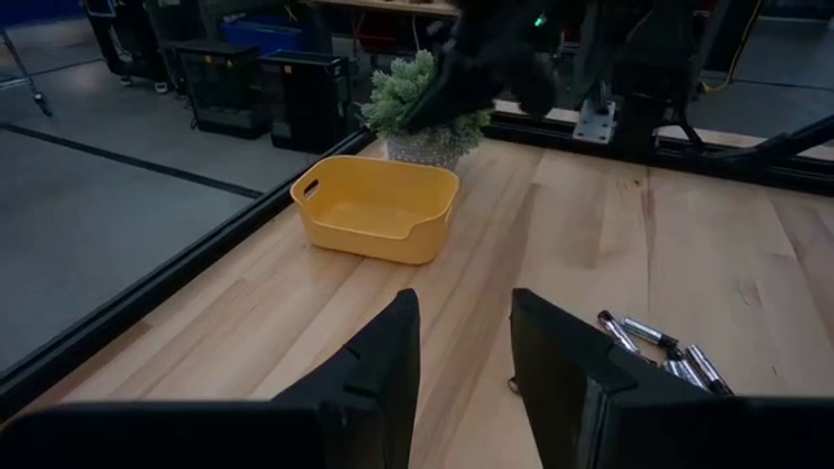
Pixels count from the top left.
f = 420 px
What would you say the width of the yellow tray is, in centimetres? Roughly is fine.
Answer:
16 centimetres.
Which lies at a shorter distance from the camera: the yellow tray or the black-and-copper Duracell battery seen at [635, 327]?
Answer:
The black-and-copper Duracell battery.
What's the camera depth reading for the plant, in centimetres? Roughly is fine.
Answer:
48 centimetres.
